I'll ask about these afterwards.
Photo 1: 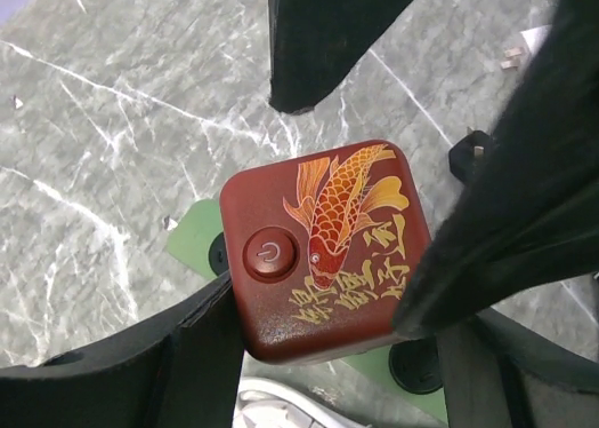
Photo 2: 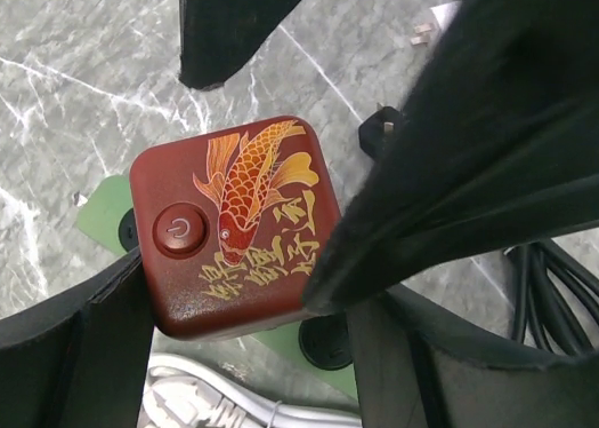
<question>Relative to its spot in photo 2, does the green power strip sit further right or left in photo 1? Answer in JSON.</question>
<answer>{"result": "right"}</answer>
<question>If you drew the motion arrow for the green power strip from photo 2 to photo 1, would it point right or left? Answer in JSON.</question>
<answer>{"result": "right"}</answer>
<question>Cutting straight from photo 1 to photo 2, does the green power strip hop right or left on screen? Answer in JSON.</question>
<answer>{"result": "left"}</answer>
